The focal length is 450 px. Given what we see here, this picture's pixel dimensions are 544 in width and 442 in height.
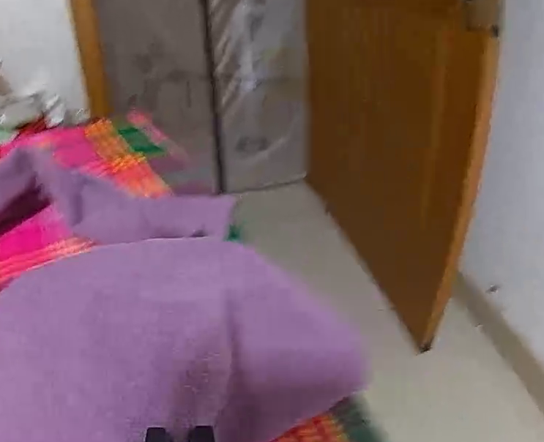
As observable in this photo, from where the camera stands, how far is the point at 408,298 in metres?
1.203

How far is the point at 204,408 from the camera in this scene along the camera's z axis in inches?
4.94

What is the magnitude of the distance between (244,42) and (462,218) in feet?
3.614

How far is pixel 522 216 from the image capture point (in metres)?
1.067

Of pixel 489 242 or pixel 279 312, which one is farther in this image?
pixel 489 242

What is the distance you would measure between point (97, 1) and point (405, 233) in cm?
124.9

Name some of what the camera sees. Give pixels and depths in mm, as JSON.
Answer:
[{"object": "garment", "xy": [113, 335], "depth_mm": 144}, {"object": "wooden door", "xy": [395, 64], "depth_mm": 1107}]

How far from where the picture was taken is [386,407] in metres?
0.999

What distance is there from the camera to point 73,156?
45.1cm

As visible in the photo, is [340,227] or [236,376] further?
[340,227]

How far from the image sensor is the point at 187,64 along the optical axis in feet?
5.292

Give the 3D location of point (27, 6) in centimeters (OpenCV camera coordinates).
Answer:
(-66.4, -68.4, 108.8)

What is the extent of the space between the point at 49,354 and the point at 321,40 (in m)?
1.628

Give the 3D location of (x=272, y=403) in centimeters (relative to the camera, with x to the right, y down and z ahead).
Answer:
(0.2, 6.2, 14.5)

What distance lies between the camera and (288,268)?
1.473 m

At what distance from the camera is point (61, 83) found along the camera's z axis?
1.232 metres

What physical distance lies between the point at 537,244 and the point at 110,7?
1.502 metres
